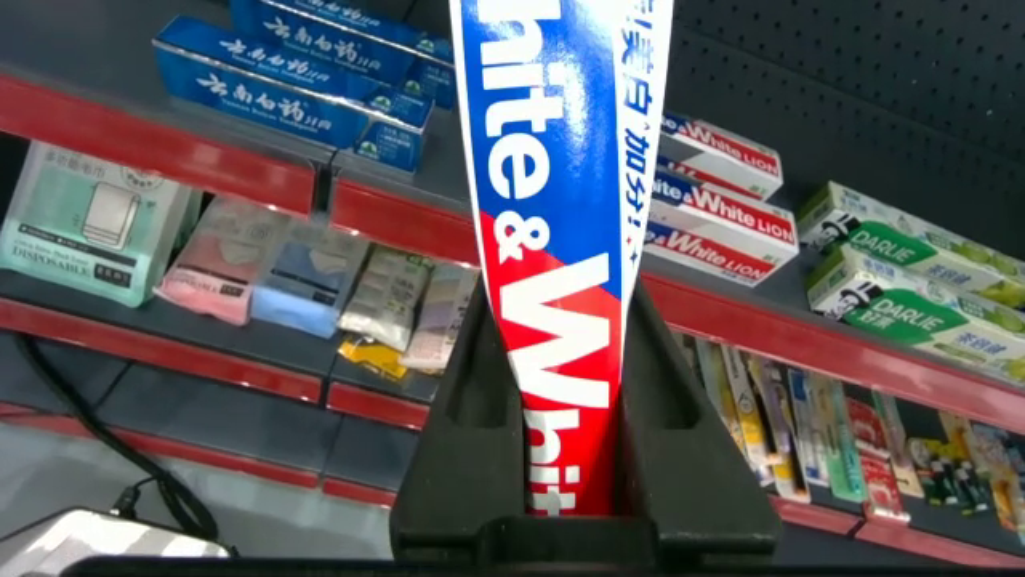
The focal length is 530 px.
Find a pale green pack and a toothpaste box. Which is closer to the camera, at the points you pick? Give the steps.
Pale green pack: at (867, 294), depth ≈ 41.9 cm
Toothpaste box: at (244, 77), depth ≈ 36.0 cm
Comparison: 36.0 < 41.9
Answer: toothpaste box
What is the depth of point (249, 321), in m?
0.736
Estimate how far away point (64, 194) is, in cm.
67.1
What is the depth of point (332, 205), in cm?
39.3
